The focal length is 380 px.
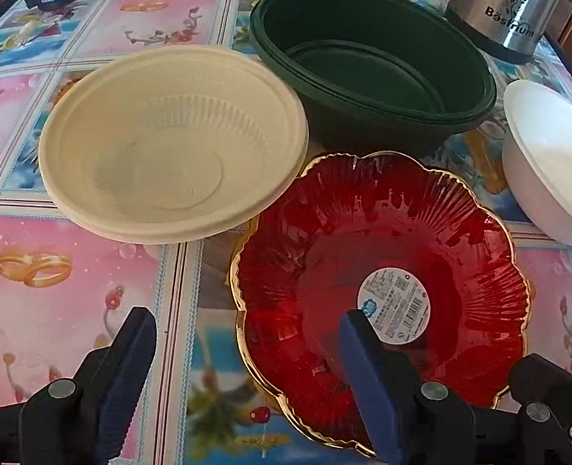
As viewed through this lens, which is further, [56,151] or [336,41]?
[336,41]

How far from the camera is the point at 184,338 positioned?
174 mm

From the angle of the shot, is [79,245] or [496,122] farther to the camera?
[496,122]

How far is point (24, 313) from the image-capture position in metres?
0.165

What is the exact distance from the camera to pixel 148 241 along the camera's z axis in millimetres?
146

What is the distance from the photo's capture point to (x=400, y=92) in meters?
0.284

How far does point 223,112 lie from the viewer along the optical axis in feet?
0.780

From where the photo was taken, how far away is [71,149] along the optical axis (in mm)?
182

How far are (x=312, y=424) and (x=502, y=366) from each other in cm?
10.4

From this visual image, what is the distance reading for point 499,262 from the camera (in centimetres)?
19.1

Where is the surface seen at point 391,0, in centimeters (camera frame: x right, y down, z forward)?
(9.3, -19.2, 26.6)

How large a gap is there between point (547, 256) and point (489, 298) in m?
0.087

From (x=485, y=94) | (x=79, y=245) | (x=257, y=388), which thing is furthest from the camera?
(x=485, y=94)

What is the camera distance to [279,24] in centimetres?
25.0

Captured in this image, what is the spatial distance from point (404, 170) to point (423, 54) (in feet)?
0.475

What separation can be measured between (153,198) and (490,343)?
8.06 inches

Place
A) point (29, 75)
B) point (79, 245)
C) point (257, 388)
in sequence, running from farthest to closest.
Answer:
point (29, 75), point (79, 245), point (257, 388)

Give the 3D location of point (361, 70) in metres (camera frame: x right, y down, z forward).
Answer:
(0.065, -0.134, 0.292)

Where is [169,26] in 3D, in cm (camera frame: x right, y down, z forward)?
(-10.5, -19.3, 30.4)

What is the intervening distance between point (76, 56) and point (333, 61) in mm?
226

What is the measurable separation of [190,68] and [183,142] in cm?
4.9

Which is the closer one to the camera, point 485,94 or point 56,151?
point 56,151

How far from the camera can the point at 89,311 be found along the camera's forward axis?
17.2cm
